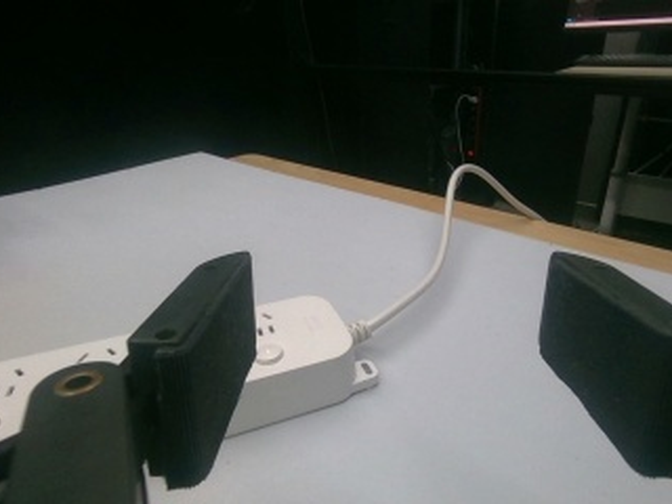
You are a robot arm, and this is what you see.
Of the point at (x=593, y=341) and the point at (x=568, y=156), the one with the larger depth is the point at (x=568, y=156).
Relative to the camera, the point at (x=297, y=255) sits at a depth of 41.7 centimeters.
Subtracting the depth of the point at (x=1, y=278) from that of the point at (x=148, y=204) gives 16.6 centimeters.
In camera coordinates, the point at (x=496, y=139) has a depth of 213.6 centimeters.
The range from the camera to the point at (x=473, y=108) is 221.1 centimeters.
